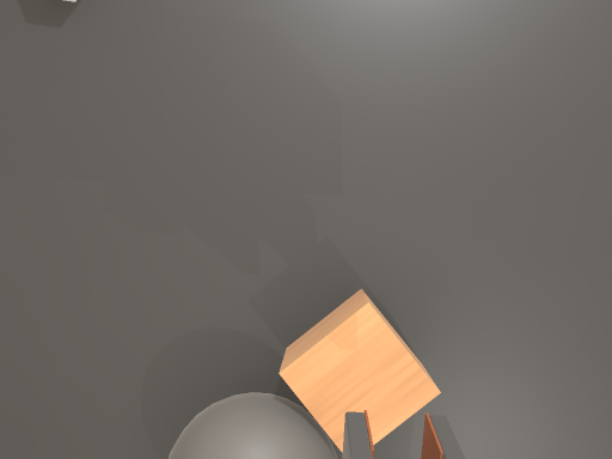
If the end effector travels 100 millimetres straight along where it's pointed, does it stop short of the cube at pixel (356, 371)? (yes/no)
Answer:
No
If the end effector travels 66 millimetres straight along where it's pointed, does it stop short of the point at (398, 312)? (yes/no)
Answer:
Yes
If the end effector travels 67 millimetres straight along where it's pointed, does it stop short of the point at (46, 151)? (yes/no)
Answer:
Yes
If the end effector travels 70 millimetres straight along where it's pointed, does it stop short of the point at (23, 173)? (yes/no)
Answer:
Yes
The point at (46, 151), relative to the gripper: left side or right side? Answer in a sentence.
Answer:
With the gripper as reference, the point at (46, 151) sits to the left.
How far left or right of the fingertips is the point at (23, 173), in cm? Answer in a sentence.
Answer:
The horizontal offset in the image from the tool tip to the point at (23, 173) is 14.8 centimetres left.
